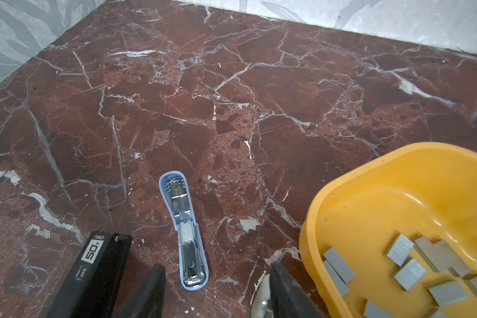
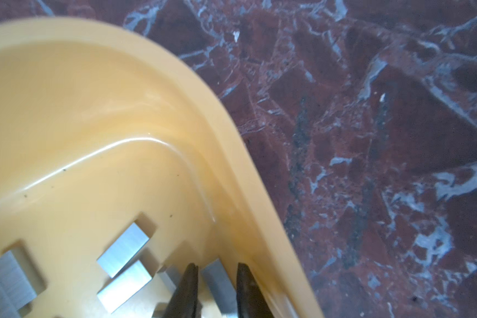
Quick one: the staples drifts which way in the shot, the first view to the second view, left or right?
Left
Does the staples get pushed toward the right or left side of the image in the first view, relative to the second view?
Right
